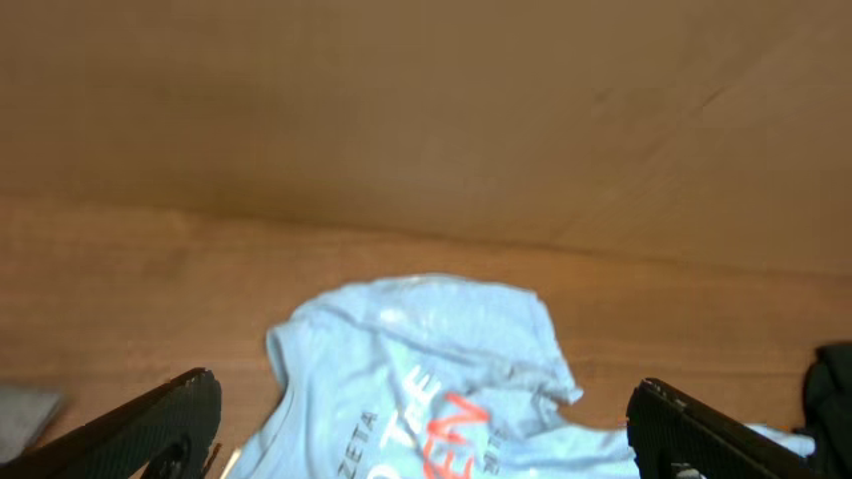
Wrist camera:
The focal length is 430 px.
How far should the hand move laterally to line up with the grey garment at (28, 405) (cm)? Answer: Left by 26.1 cm.
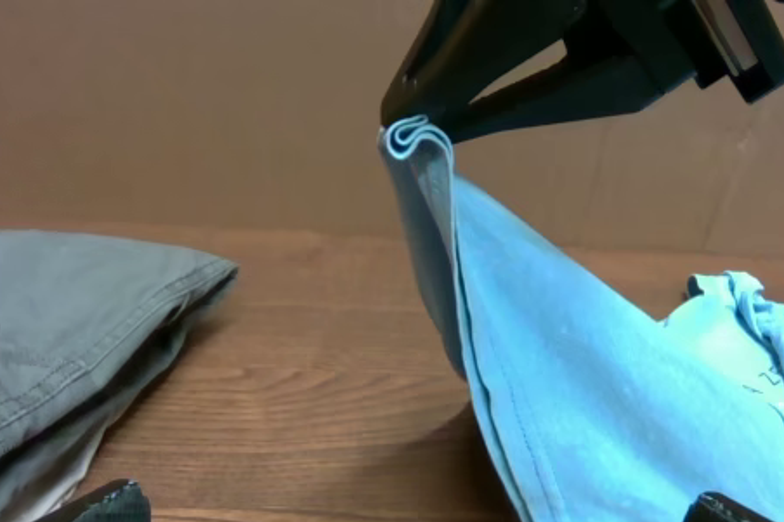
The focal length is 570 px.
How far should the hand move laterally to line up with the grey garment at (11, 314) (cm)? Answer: Left by 22.6 cm.
